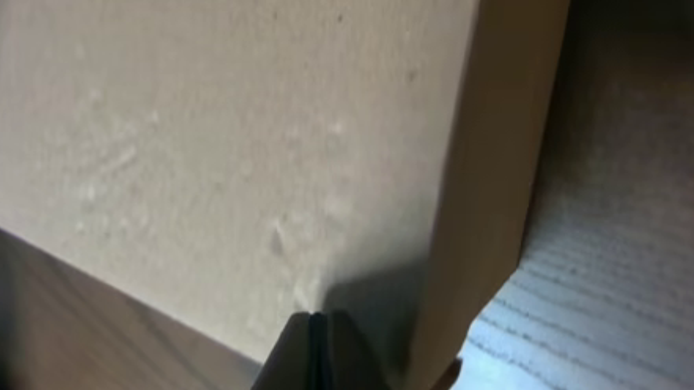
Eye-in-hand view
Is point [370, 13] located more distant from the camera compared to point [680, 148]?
no
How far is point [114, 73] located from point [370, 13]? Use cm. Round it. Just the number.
7
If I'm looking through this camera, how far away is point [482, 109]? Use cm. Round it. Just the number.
10
